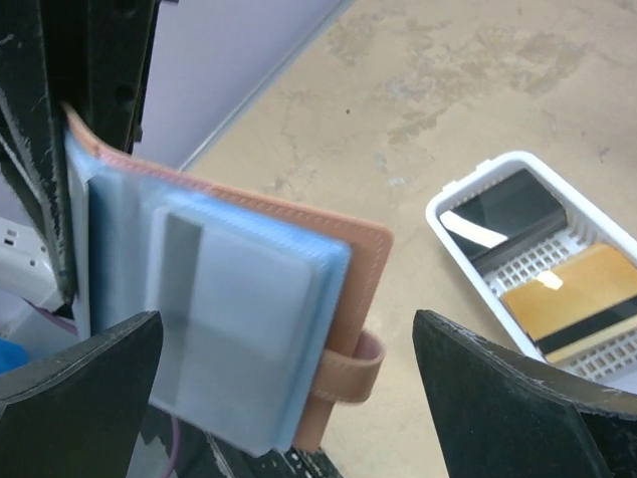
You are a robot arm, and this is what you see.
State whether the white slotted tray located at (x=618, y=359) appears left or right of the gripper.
right
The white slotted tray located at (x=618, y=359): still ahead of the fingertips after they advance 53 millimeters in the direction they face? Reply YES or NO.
YES
